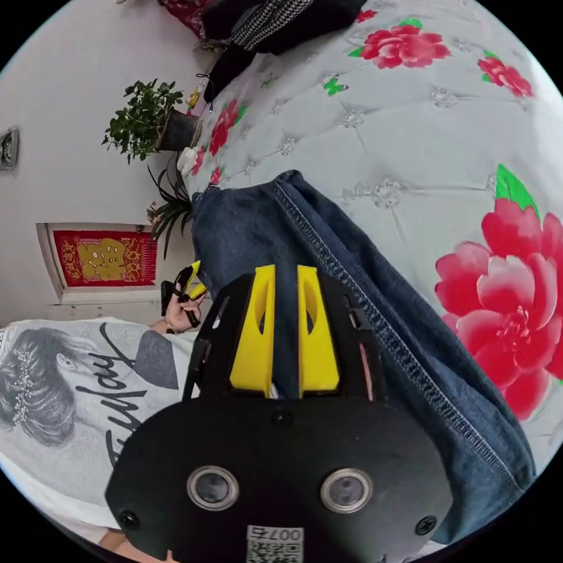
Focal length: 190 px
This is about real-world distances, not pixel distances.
Can you measure pixel <410, 199> to pixel <111, 271>?
2065 millimeters
Can you measure pixel <159, 252> to pixel <356, 158>?
1808 millimeters
Can you measure pixel <341, 354> to pixel <402, 170>?
184 millimeters
